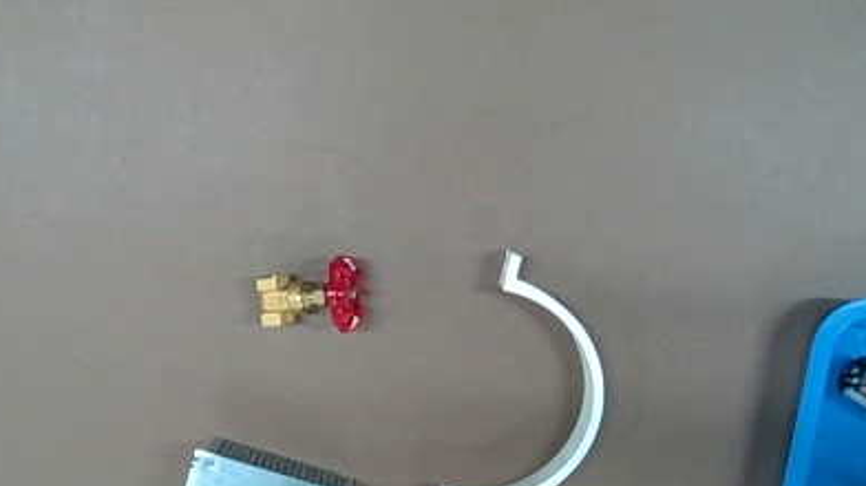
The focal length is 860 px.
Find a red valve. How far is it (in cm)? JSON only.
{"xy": [347, 277], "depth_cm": 56.8}
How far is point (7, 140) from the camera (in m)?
0.61
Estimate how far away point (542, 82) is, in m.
0.58
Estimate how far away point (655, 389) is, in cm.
60.5
